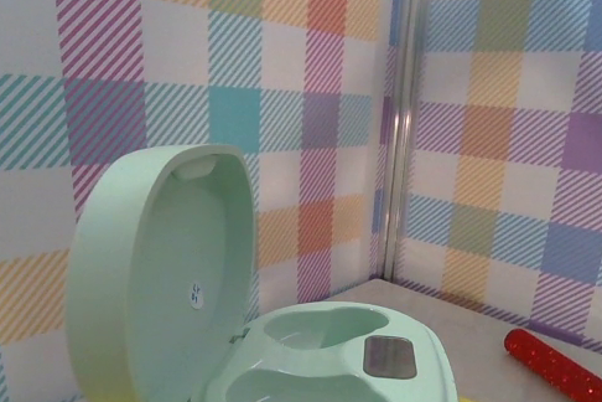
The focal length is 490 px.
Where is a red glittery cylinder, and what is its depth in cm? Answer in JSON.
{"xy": [585, 387], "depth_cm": 56.6}
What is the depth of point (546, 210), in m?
0.803
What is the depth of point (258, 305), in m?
0.764
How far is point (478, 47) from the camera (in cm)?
82.4
